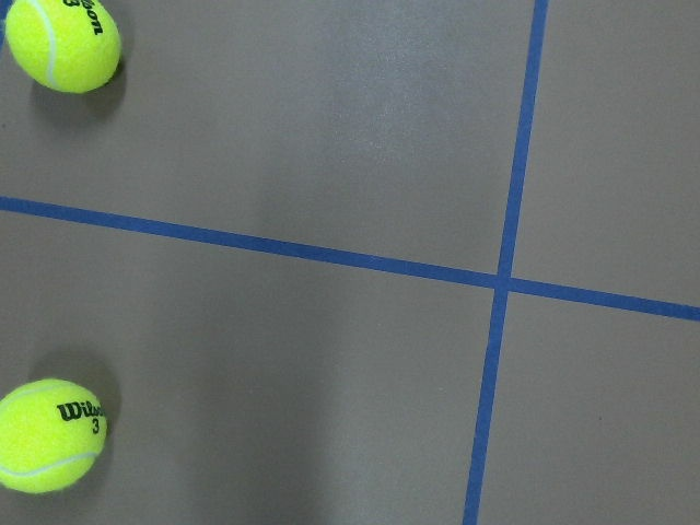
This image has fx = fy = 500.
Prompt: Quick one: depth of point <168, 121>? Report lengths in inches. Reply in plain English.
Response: The camera is 14.9 inches from point <168, 121>.

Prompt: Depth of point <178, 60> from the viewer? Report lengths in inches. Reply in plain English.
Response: 15.0 inches, roughly.

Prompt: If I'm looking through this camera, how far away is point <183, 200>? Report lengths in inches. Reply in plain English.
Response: Estimated at 14.7 inches.

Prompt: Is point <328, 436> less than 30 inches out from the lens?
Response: yes

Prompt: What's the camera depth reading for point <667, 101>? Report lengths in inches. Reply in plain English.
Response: It's roughly 15.1 inches from the lens.

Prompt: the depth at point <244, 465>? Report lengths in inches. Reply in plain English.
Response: It's 14.1 inches away.

